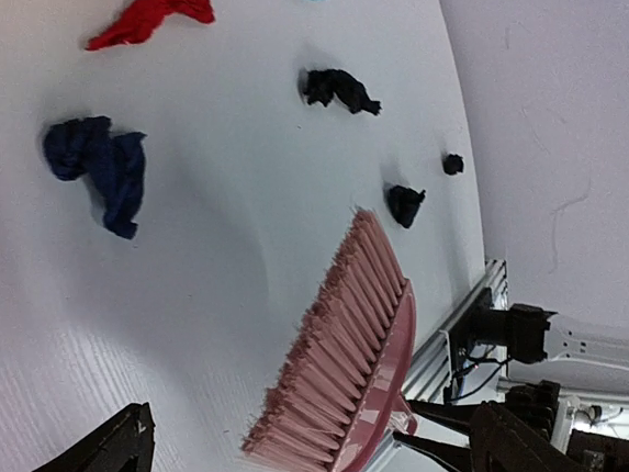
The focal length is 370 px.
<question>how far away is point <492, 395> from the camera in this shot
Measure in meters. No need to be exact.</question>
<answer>0.72 m</answer>
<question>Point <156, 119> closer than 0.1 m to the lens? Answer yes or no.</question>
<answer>no</answer>
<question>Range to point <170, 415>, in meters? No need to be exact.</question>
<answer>0.22 m</answer>
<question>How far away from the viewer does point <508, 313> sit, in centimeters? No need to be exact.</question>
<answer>53 cm</answer>
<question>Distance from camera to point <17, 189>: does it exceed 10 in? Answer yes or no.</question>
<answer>no</answer>
